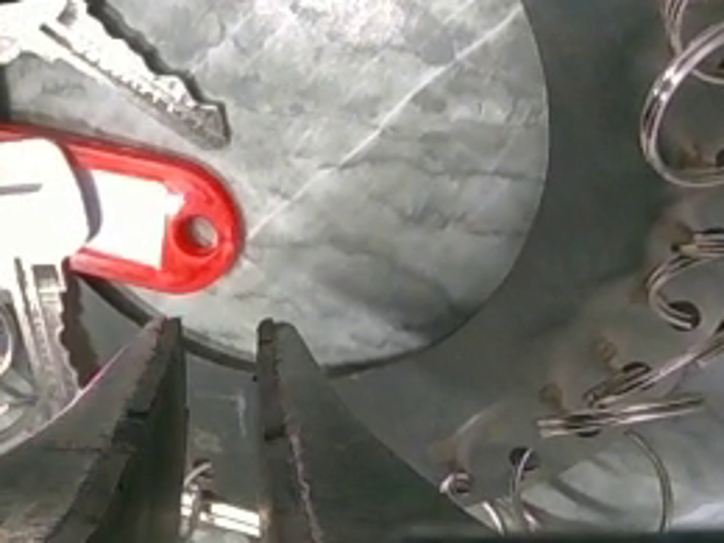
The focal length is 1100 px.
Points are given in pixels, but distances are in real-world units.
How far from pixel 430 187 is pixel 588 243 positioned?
2.3cm

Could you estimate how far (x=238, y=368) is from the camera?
0.179 m

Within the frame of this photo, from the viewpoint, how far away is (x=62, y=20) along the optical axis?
15.6 centimetres

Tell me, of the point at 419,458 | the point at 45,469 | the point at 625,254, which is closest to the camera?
the point at 45,469

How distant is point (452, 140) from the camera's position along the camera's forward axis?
0.150 m

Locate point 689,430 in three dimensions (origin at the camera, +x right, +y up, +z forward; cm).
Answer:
(4.6, -2.2, 16.0)

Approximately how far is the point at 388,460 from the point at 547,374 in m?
0.071

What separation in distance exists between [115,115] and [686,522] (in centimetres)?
10.4

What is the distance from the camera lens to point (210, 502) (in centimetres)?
19.6

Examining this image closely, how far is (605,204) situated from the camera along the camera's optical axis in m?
0.148

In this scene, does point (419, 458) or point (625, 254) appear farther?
point (419, 458)

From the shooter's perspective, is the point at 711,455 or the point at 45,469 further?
the point at 711,455

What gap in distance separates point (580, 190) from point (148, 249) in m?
0.067

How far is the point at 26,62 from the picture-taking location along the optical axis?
0.165m

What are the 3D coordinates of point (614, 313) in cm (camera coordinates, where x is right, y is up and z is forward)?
(3.4, -0.6, 15.5)

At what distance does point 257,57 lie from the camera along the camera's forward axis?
15.3 centimetres

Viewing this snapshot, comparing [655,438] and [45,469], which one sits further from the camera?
[655,438]

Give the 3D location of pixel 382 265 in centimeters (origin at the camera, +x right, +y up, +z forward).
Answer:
(0.3, 0.1, 16.3)

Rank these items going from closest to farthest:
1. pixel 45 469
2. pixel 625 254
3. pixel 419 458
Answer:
pixel 45 469 → pixel 625 254 → pixel 419 458

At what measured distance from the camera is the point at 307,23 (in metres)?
0.148

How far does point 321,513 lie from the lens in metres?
0.084

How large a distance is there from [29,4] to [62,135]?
22mm
